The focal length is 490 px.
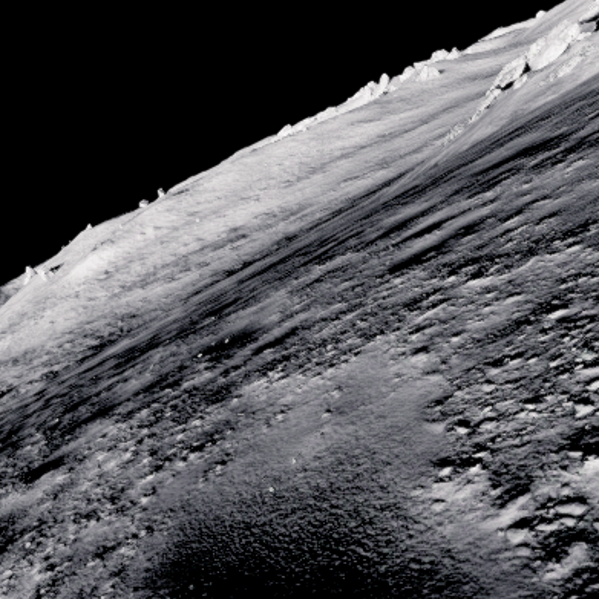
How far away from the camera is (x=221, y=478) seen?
2.19 meters

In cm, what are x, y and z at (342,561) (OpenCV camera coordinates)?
(12, 68, 125)

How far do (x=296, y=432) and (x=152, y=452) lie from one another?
1.37m

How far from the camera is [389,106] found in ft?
261

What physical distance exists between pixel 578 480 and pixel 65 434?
571cm

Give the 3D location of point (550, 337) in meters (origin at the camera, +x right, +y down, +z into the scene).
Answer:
(0.90, 0.14, 1.63)

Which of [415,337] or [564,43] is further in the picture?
[564,43]

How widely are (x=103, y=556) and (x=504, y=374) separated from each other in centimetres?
181

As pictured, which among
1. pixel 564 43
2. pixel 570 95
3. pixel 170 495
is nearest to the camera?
pixel 170 495

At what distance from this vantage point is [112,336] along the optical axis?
3198 cm

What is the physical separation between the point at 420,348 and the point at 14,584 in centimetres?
218

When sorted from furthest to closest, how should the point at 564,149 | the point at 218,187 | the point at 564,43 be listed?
the point at 218,187, the point at 564,43, the point at 564,149

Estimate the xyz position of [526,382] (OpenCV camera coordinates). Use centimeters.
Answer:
(73, 27, 148)

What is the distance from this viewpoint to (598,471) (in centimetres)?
100

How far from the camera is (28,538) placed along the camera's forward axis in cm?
297

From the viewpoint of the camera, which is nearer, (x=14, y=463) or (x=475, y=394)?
(x=475, y=394)

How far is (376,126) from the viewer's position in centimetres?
7122

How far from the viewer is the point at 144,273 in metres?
57.8

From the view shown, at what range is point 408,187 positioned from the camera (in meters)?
10.4

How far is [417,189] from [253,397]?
6732 millimetres

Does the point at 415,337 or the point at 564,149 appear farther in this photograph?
the point at 564,149

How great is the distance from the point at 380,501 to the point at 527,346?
78 centimetres

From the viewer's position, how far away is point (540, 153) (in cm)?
510
